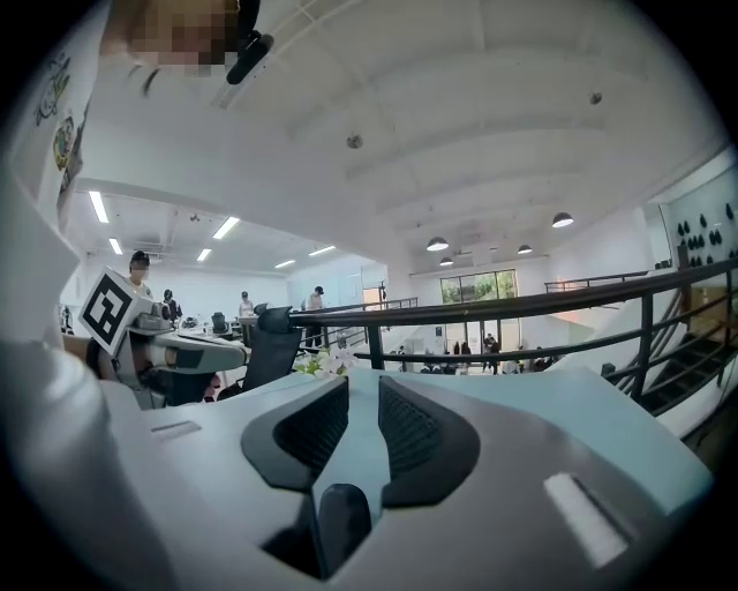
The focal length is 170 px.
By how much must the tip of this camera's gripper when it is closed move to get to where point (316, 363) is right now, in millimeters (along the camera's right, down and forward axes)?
(-153, 168, 391)

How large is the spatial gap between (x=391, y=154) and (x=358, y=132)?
0.78 meters

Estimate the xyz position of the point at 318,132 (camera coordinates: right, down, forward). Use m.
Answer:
(-0.757, -2.419, 2.036)

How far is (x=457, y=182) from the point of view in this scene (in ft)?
11.08

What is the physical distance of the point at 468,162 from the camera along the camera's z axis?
2753 mm

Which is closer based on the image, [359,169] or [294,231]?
[294,231]

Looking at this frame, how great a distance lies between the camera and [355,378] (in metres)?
0.67

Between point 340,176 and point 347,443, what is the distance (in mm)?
3857

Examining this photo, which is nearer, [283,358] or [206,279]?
[283,358]

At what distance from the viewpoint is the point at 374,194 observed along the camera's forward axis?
12.583 ft

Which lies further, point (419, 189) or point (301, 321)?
point (419, 189)

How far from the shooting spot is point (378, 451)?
0.28m

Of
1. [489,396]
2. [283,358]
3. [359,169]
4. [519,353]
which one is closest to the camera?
[489,396]

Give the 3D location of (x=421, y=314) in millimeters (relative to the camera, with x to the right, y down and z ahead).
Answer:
(228, 102, 727)

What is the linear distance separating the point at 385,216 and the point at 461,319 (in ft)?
15.15

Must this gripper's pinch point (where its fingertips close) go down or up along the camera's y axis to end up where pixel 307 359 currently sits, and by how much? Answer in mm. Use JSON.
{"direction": "down", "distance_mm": 179}

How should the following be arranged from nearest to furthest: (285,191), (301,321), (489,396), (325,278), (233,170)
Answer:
(489,396) < (301,321) < (233,170) < (285,191) < (325,278)

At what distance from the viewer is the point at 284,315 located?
995 millimetres

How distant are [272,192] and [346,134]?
4.918 ft

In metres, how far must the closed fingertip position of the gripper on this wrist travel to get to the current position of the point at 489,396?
0.53

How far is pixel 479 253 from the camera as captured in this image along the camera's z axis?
543.5cm

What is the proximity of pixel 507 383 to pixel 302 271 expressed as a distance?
6201mm

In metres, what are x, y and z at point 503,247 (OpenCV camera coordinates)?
(4.777, -1.538, 5.150)

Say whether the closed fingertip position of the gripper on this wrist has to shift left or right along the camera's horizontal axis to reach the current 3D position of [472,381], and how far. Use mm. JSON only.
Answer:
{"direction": "right", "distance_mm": 370}

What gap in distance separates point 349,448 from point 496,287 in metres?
6.79

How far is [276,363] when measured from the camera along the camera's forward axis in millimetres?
913

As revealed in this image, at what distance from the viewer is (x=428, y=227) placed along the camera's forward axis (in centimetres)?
519.0
